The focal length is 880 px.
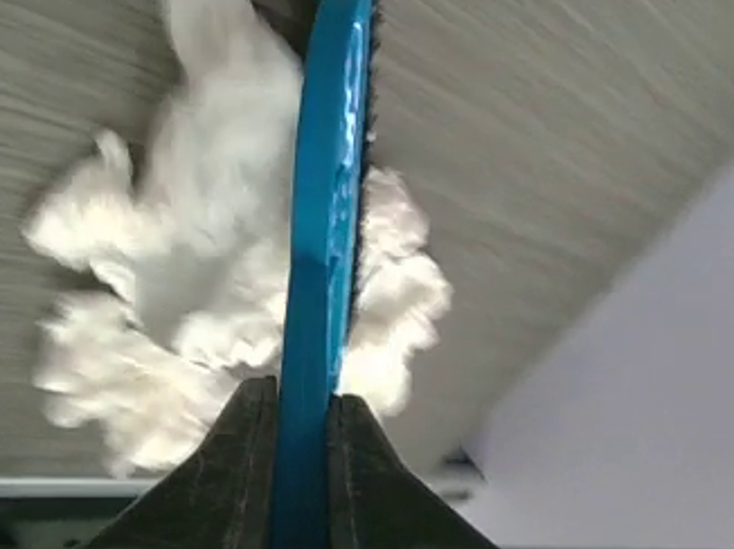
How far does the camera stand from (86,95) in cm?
20.4

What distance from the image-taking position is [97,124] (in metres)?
0.211

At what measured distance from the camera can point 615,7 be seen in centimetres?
28.0

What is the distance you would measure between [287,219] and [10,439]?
0.388 feet

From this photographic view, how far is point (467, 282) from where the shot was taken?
352mm

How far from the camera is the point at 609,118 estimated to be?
1.056 ft

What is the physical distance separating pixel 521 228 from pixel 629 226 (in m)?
0.070

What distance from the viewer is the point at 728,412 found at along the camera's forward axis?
16.50 inches

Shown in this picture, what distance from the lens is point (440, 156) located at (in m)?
0.288

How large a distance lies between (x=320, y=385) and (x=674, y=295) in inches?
14.02

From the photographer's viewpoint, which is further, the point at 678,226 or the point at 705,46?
the point at 678,226

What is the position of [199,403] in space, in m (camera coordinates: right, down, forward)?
(-0.053, 0.041, 0.273)

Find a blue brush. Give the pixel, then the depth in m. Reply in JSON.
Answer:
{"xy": [327, 203], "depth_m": 0.143}

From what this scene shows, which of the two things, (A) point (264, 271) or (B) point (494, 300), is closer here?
(A) point (264, 271)

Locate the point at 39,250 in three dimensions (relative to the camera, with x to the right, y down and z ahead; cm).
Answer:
(-8.7, -0.6, 22.9)

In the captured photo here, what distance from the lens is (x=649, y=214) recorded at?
39.1 cm

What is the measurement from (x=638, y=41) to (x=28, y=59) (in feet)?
0.654

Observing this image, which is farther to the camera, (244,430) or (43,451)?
(43,451)
